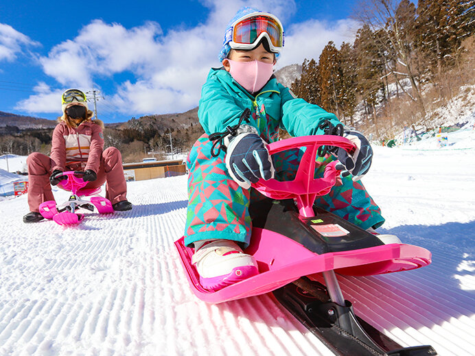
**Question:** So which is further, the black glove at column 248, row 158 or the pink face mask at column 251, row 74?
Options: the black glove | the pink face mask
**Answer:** the pink face mask

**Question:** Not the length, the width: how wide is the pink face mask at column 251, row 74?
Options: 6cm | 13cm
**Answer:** 13cm

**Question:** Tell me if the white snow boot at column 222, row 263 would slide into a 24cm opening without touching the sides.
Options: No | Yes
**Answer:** Yes

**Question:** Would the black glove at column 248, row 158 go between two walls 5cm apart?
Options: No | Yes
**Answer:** No

